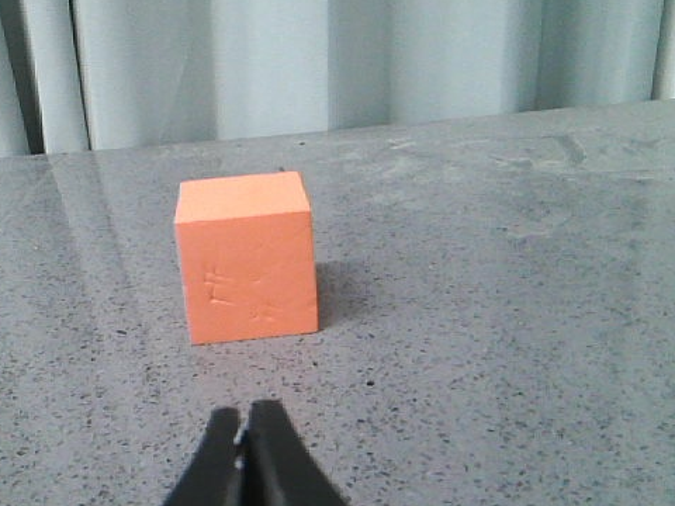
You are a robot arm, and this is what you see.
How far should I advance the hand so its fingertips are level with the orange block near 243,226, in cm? About 18.6 centimeters, forward only.
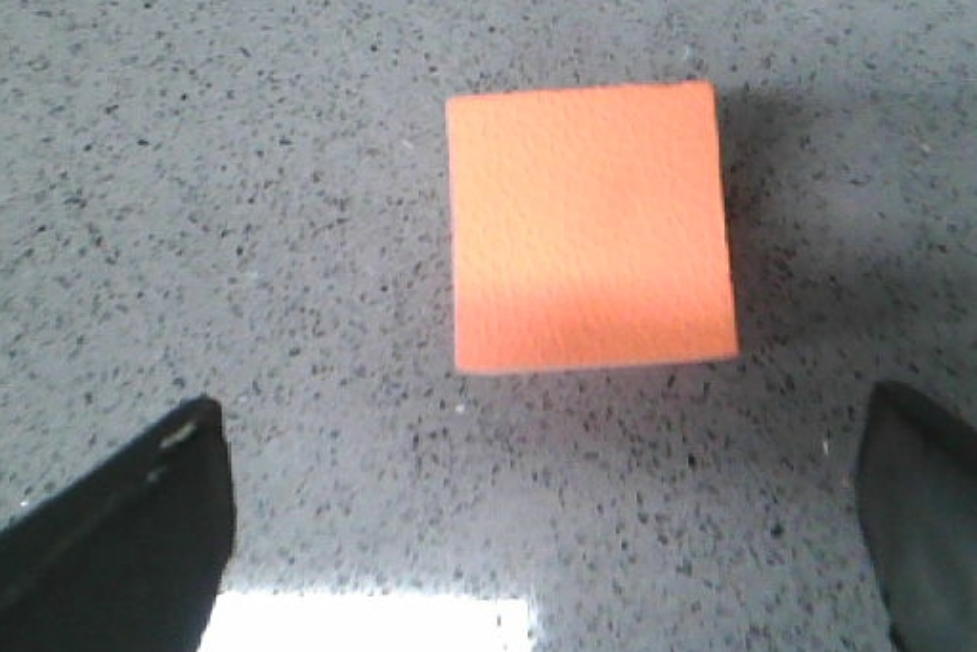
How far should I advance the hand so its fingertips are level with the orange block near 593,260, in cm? About 8.6 centimeters, forward only.
